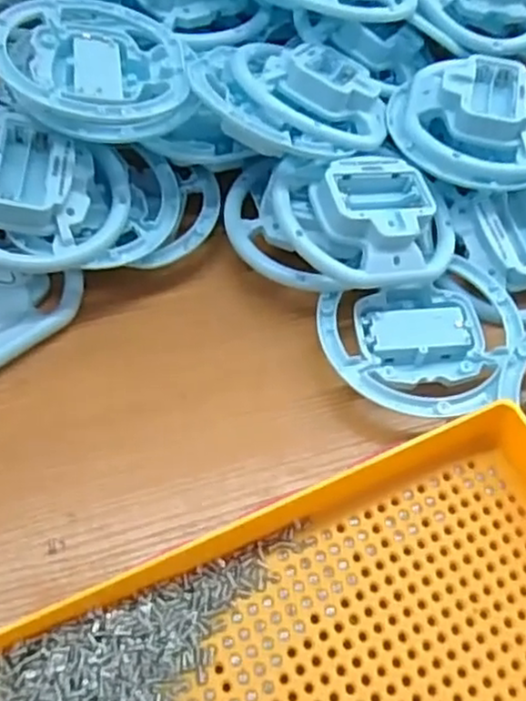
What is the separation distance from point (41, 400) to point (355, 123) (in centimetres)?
22.9

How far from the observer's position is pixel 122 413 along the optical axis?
0.353 metres

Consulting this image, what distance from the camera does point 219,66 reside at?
38.9 cm

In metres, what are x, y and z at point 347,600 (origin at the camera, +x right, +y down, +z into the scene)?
(0.034, 0.102, 0.287)

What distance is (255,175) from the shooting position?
40.7cm

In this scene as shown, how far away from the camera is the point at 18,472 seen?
33.2cm

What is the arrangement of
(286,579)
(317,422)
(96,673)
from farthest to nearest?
(317,422), (286,579), (96,673)

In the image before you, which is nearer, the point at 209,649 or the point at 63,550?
the point at 209,649

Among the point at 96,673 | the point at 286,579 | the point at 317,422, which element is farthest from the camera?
the point at 317,422

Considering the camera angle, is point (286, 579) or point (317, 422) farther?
point (317, 422)

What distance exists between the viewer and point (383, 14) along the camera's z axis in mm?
413

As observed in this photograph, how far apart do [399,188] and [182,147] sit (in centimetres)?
12.4

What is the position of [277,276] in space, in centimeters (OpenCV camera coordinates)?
(0.8, -4.0, 37.1)

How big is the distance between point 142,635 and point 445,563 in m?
0.128

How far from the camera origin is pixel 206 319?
0.386 metres

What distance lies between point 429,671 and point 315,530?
69 mm

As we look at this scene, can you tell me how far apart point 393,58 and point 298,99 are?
0.342 feet

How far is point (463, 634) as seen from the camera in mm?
282

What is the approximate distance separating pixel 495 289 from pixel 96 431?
22.4cm

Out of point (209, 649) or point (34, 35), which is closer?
point (209, 649)

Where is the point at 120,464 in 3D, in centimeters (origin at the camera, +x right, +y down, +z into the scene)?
(-6.9, 5.5, 33.8)

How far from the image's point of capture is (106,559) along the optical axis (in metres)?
0.311

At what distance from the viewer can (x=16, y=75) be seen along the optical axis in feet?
1.102
